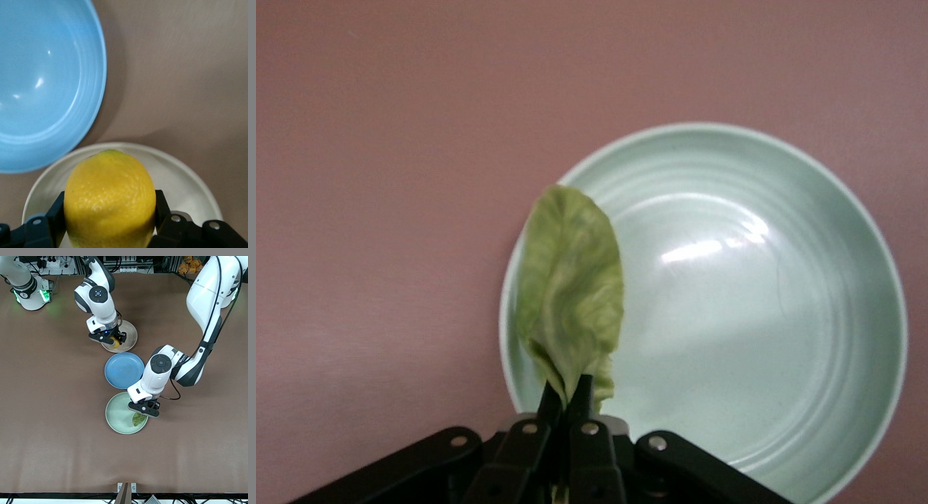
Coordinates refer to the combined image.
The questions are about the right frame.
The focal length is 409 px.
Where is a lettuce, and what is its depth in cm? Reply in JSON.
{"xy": [571, 293], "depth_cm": 17.8}
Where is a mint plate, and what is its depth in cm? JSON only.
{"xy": [760, 315], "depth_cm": 20.3}
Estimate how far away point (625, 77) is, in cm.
22.0
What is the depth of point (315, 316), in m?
0.202
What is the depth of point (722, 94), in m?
0.221
